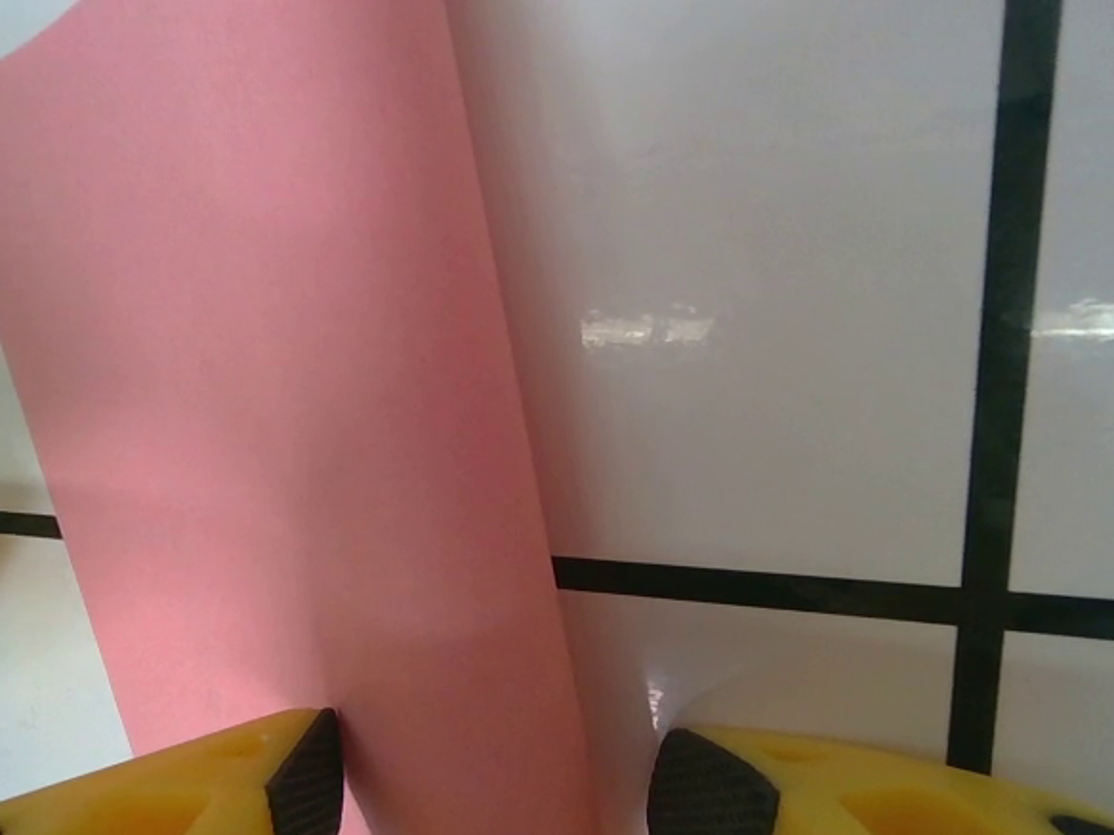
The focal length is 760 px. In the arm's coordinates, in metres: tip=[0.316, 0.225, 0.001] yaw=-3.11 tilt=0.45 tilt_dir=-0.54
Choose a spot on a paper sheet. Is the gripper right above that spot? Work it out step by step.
Paper sheet: pixel (218, 195)
Spot straight below the gripper: (519, 743)
Offset right in the image: about -0.028 m
Offset up in the image: about 0.065 m
Image right, in the arm's axes = (cos(yaw), sin(yaw)) = (cos(-3.11), sin(-3.11)) = (-1.000, -0.032)
Image up, in the arm's axes = (-sin(yaw), cos(yaw)) = (0.032, -1.000)
Move = offset right * image right + offset up * image up = -0.028 * (-1.000, -0.032) + 0.065 * (0.032, -1.000) = (0.030, -0.064) m
Goal = tip + move = (0.316, 0.225) + (0.030, -0.064) = (0.346, 0.161) m
Length of the move = sqrt(0.030^2 + (-0.064)^2) = 0.071 m
Lined up (within 0.02 m)? 0.071 >= 0.02, so no
